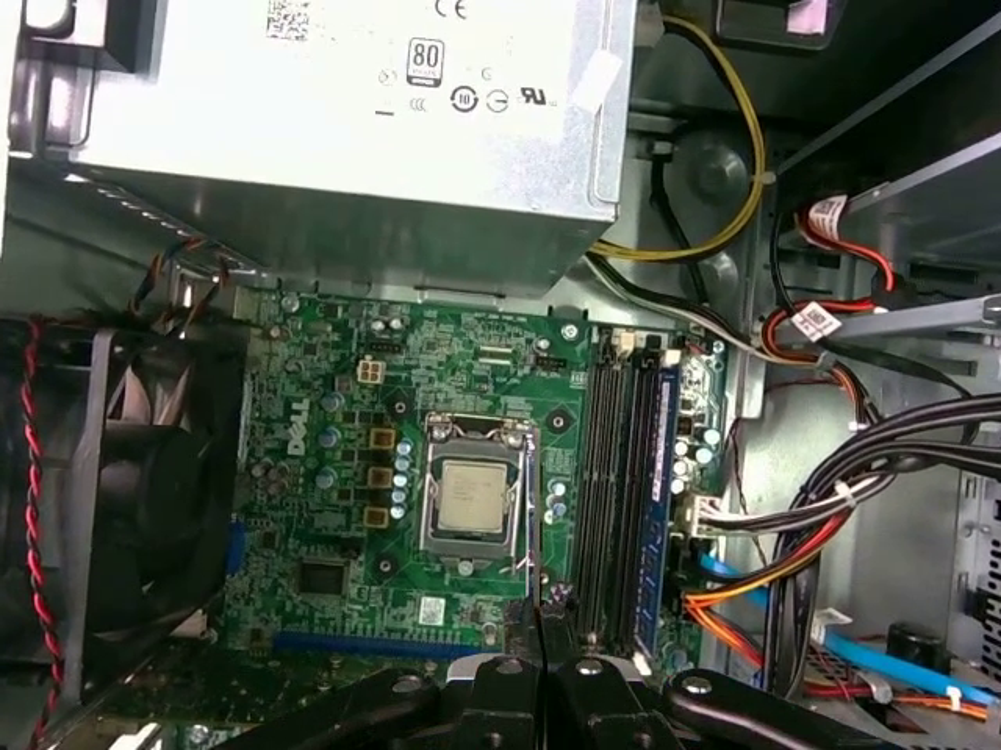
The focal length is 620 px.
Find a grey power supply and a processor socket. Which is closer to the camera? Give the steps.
Grey power supply: pixel (362, 127), depth ≈ 15.1 cm
Processor socket: pixel (473, 503), depth ≈ 28.7 cm
Comparison: 15.1 < 28.7
Answer: grey power supply
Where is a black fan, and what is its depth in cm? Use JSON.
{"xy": [143, 500], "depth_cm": 17.7}
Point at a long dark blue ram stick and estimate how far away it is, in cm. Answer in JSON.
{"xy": [665, 500], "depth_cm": 26.7}
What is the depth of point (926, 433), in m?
0.239
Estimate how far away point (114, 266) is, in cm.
20.5
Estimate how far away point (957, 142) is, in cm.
19.3
